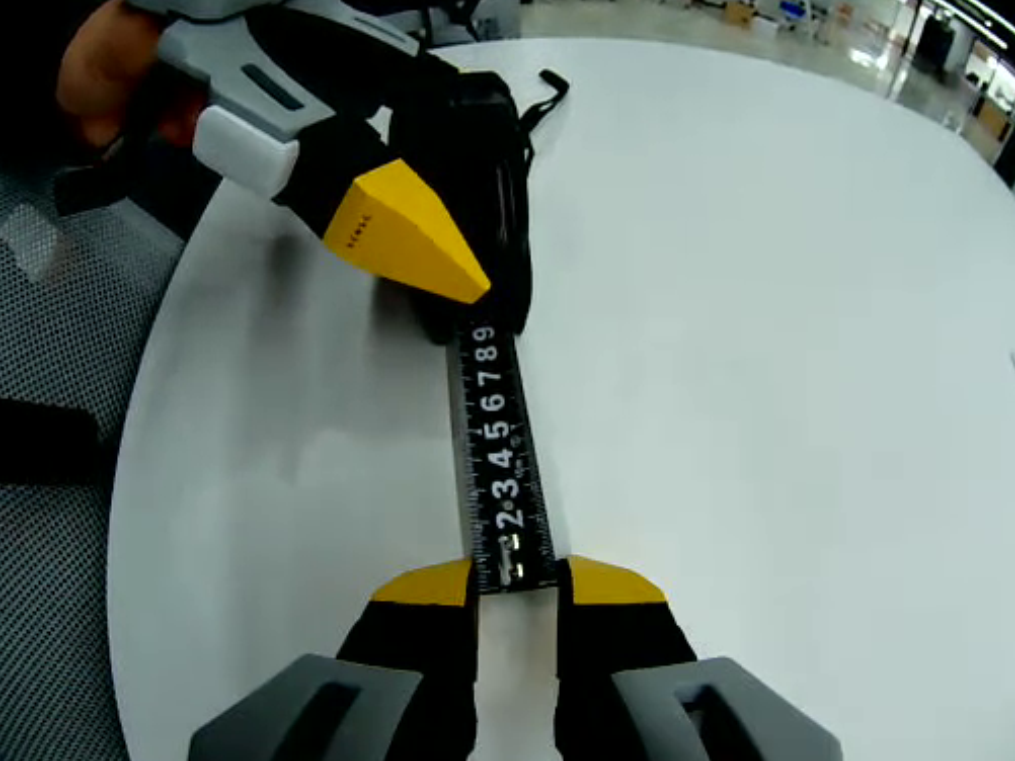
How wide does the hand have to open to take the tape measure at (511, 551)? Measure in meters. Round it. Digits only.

0.02

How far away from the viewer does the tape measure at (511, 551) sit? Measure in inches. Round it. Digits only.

4

